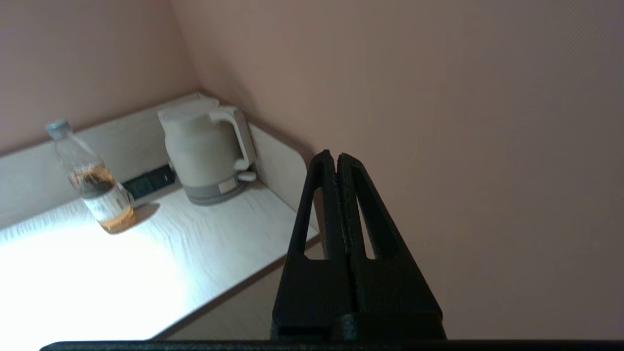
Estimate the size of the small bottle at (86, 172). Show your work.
Real size ≈ 22.9 cm
Edges: (52, 122), (125, 229)
Size in the image = √((125 − 52)² + (229 − 122)²) = 130 px
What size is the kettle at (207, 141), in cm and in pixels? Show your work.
Real size ≈ 20.6 cm
Edges: (195, 100), (225, 199)
Size in the image = √((225 − 195)² + (199 − 100)²) = 103 px
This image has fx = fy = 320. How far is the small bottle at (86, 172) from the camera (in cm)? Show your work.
Depth = focal length × real size / size in the image = 320 × 22.9 / 130 = 56.4 cm
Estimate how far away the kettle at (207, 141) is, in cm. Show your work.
Depth = focal length × real size / size in the image = 320 × 20.6 / 103 = 64.0 cm
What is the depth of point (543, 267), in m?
0.251
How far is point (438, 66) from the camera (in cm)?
24.6
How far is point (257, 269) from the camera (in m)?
0.497
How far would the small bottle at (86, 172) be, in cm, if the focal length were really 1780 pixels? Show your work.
Depth = focal length × real size / size in the image = 1780 × 22.9 / 130 = 313.6 cm
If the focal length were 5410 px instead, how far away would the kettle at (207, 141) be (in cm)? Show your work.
Depth = focal length × real size / size in the image = 5410 × 20.6 / 103 = 1082.0 cm
